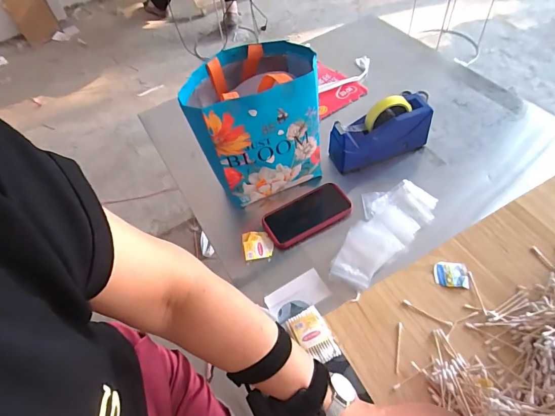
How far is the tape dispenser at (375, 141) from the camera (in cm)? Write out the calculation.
Edges: (328, 148), (433, 112)
Real size ≈ 22.7 cm
Size in pixels = sqrt((433 - 328)^2 + (148 - 112)^2) = 111 px
Focal length ≈ 370 px
Depth = focal length * real size / size in pixels = 370 * 22.7 / 111 = 75.7 cm
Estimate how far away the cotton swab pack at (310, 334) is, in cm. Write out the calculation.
Edges: (298, 314), (327, 361)
Real size ≈ 7.9 cm
Size in pixels = sqrt((327 - 298)^2 + (361 - 314)^2) = 55 px
Depth = focal length * real size / size in pixels = 370 * 7.9 / 55 = 53.1 cm
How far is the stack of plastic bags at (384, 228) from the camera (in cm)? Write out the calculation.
Edges: (417, 186), (334, 276)
Real size ≈ 22.8 cm
Size in pixels = sqrt((417 - 334)^2 + (276 - 186)^2) = 122 px
Depth = focal length * real size / size in pixels = 370 * 22.8 / 122 = 69.1 cm
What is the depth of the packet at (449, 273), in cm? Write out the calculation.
Edges: (433, 275), (468, 275)
Real size ≈ 5.4 cm
Size in pixels = 468 - 433 = 35 px
Depth = focal length * real size / size in pixels = 370 * 5.4 / 35 = 57.1 cm
